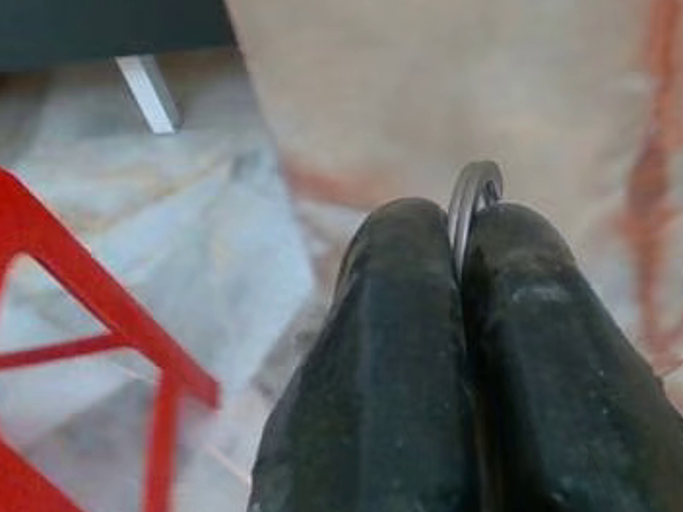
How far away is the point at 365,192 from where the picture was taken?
289 millimetres

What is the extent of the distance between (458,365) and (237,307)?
3.368 feet

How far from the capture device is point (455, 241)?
0.090 metres

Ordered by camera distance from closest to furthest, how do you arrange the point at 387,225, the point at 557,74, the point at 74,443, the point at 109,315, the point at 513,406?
the point at 513,406 < the point at 387,225 < the point at 557,74 < the point at 109,315 < the point at 74,443

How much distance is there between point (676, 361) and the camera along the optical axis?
35.2 centimetres

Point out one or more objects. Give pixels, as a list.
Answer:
- thin metal ring (472,185)

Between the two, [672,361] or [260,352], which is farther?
[260,352]

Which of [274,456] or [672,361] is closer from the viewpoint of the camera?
[274,456]

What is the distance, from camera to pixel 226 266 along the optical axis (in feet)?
3.727

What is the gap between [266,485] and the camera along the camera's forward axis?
63mm

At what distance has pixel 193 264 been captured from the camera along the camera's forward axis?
115.3 cm

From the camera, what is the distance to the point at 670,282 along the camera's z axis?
31.5 cm

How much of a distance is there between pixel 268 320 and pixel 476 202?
3.128ft

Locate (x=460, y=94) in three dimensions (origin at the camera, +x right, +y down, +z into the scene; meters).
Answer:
(0.040, -0.054, 0.257)

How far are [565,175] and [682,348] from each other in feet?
0.400

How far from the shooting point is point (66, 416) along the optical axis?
1.014 metres

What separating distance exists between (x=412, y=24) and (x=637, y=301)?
0.162m

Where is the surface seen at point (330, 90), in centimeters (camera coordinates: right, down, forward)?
(-0.3, -5.5, 25.9)
